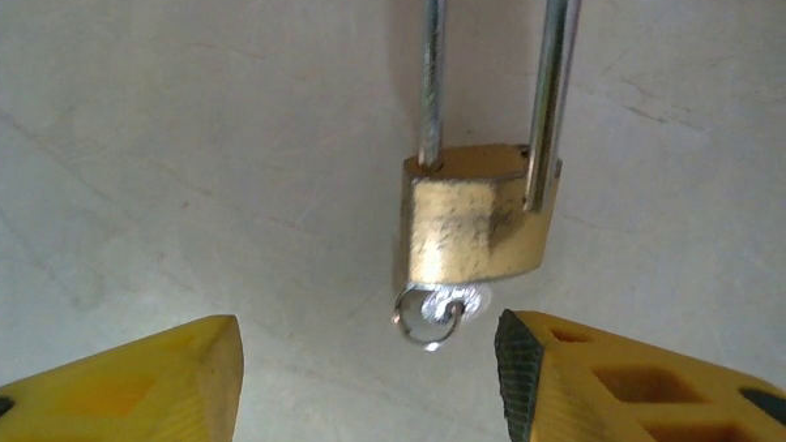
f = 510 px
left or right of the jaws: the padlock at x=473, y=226 right
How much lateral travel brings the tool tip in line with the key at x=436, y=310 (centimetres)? right: 1.6cm
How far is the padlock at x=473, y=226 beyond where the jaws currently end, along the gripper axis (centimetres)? 1.2cm
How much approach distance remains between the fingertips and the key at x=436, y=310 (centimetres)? 2.1cm
